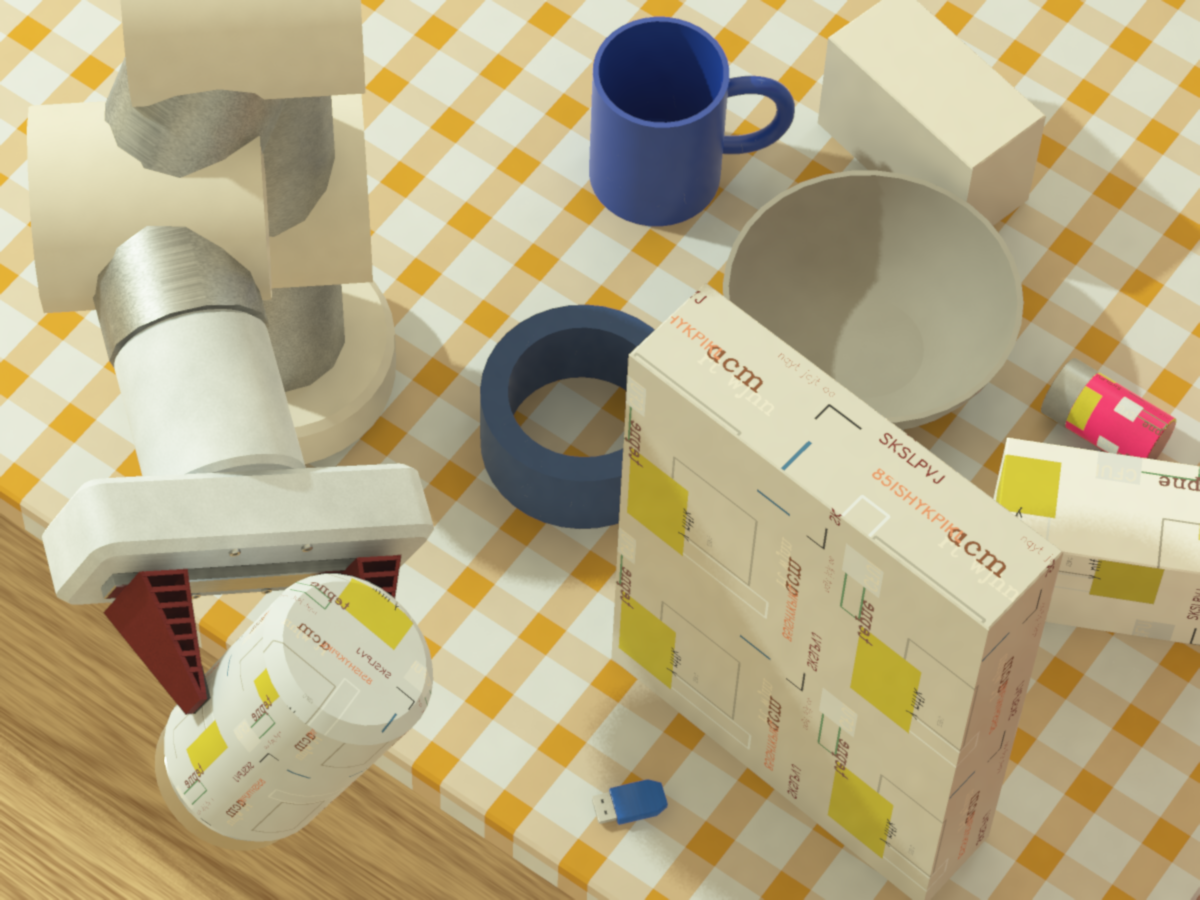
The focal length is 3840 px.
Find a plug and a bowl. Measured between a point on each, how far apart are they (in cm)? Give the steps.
Plug: at (630, 802), depth ≈ 185.2 cm
Bowl: at (882, 289), depth ≈ 200.8 cm
Offset in the image plane ≈ 28.6 cm
Depth offset = 200.8 − 185.2 = 15.6 cm
Straight-line distance = √(offset in the image plane² + depth offset²) = √(28.6² + 15.6²) = 32.6 cm
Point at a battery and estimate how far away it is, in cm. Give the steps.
Pixel: (1107, 413)
Edges: (1053, 382), (1163, 448)
Span in the image = √((1163 − 1053)² + (448 − 382)²) = 128 px
Real span ≈ 6.5 cm
Distance from the camera = focal length × real span ÷ span in the image = 3840 × 6.5 ÷ 128 = 195.0 cm
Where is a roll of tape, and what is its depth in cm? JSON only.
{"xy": [527, 371], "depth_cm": 195.3}
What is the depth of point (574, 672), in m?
1.895
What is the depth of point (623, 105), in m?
2.043
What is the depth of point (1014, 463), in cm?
187.9
